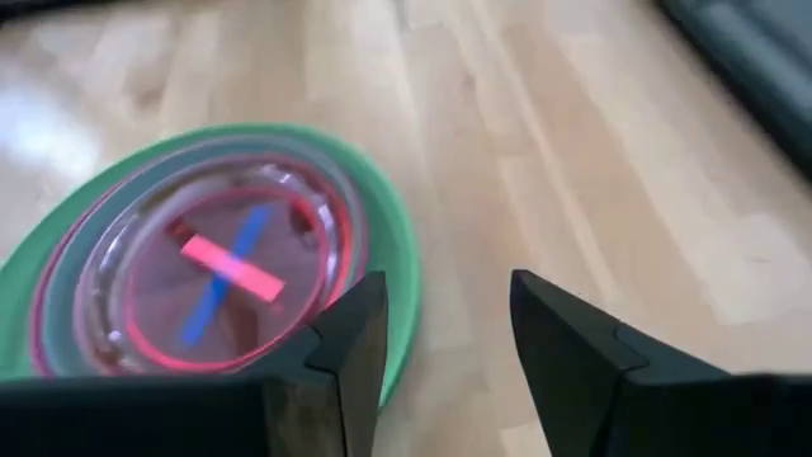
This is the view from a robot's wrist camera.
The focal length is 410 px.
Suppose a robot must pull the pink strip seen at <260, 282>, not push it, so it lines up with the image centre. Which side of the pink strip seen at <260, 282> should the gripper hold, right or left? right
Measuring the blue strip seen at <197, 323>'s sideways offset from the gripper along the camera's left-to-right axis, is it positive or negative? negative
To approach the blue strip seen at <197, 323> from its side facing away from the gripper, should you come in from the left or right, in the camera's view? left
